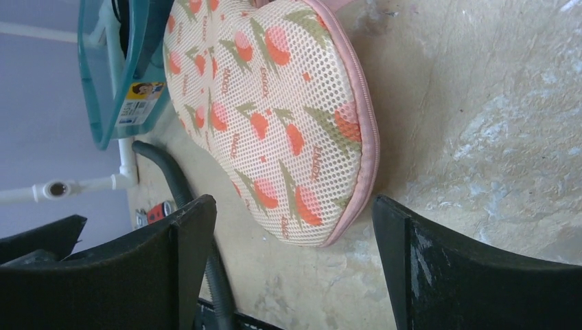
Prompt: what depth is the spot at <528, 30> at
Roughly is fine.
Response: Looking through the camera, the spot at <528, 30> is about 14cm away.

Prompt: How far is the spot at <322, 286> from where the picture was taken? Roughly is fine.
Response: The camera's distance to the spot at <322, 286> comes out to 26cm.

Prompt: If you measured straight from the spot at <363, 253> to the spot at <363, 60> with a ruler, what would you get? Roughly is fine.
Response: The 3D distance between the spot at <363, 253> and the spot at <363, 60> comes to 14cm.

Prompt: Between the spot at <528, 30> and the spot at <530, 232>, how far is it? Roughly is fine.
Response: The estimated distance from the spot at <528, 30> to the spot at <530, 232> is 10cm.

